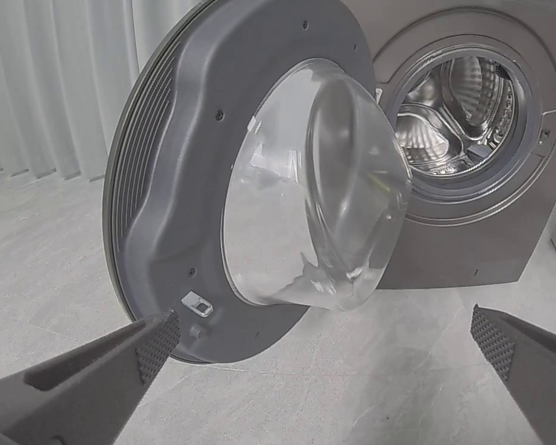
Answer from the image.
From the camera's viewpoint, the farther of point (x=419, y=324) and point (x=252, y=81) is point (x=419, y=324).
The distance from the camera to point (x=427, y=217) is 63.5 cm.
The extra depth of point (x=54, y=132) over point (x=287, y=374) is 55.9 cm.
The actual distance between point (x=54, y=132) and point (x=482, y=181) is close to 160.4 cm.
